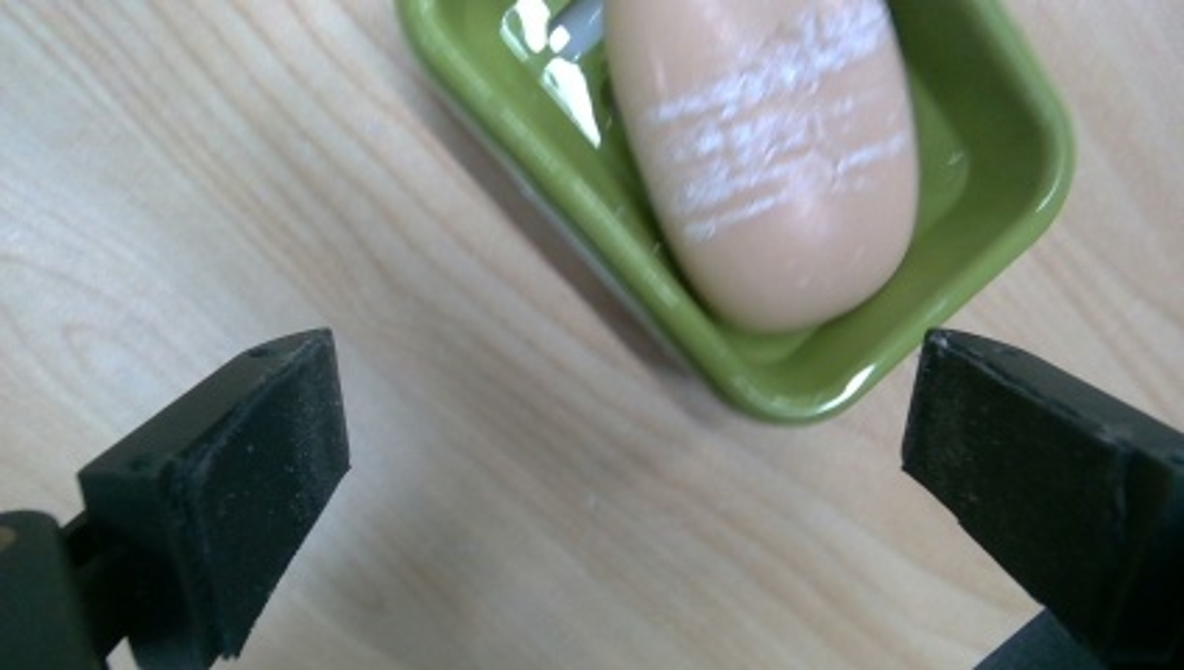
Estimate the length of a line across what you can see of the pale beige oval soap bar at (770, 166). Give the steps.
Physical span ~ 5.9 cm
Edge pixels: (640, 166), (917, 166)
Span in pixels = 917 - 640 = 277 px
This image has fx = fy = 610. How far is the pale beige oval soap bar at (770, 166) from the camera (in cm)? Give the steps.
Distance from the camera = focal length * physical span / span in pixels = 610 * 5.9 / 277 = 13.0 cm
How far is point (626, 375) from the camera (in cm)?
16.0
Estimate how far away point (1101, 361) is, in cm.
18.0
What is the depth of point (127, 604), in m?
0.059
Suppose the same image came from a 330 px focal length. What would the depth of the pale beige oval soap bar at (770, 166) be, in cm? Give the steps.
Distance from the camera = focal length * physical span / span in pixels = 330 * 5.9 / 277 = 7.0 cm
